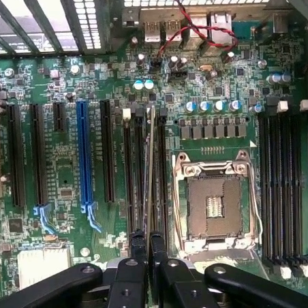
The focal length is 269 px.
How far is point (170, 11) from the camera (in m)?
0.211
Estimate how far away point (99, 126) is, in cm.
24.3
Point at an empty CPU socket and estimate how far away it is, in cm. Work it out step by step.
Pixel: (213, 204)
Edge pixels: (213, 176), (215, 238)
Apparent size = sqrt((215 - 213)^2 + (238 - 176)^2) = 62 px
Physical size ≈ 5.8 cm
Depth = focal length * physical size / apparent size = 269 * 5.8 / 62 = 25.2 cm
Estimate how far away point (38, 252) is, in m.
0.237
